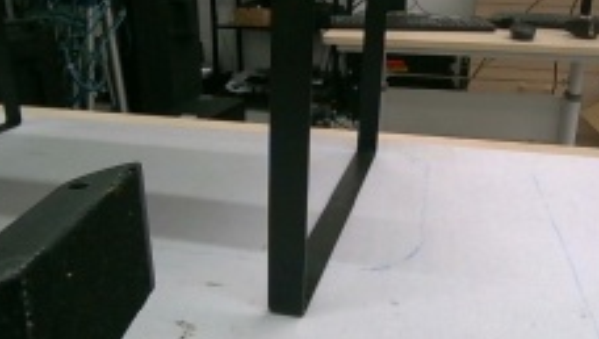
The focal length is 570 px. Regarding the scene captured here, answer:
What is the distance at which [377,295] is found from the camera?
244 mm

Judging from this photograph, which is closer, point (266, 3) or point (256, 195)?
point (256, 195)

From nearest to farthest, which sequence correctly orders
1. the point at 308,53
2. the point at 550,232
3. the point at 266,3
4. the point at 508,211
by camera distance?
1. the point at 308,53
2. the point at 550,232
3. the point at 508,211
4. the point at 266,3

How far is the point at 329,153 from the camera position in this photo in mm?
423

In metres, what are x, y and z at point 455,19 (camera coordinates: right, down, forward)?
(0.433, -0.414, 1.533)

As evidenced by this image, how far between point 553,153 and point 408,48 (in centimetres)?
89.9

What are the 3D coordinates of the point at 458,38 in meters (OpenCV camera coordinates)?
(0.372, -0.306, 1.295)

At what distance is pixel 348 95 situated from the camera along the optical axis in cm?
258.9

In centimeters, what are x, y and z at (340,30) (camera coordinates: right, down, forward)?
(10.5, -35.0, 142.0)

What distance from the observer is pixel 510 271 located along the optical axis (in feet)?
0.85

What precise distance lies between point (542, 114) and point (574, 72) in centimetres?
18.0

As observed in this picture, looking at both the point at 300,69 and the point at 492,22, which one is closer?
the point at 300,69

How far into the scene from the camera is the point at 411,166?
1.289 ft

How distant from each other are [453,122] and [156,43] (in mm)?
1217

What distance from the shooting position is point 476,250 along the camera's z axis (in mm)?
279

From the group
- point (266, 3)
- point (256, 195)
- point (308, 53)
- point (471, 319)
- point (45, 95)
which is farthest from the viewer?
point (266, 3)

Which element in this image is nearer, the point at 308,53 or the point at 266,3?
the point at 308,53

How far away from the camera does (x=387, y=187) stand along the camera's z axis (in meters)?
0.36

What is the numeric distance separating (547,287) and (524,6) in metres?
2.36

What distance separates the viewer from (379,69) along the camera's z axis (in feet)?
1.30

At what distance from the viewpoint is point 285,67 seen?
19.7 cm

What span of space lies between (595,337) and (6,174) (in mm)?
353

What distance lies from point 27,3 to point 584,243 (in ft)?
8.04
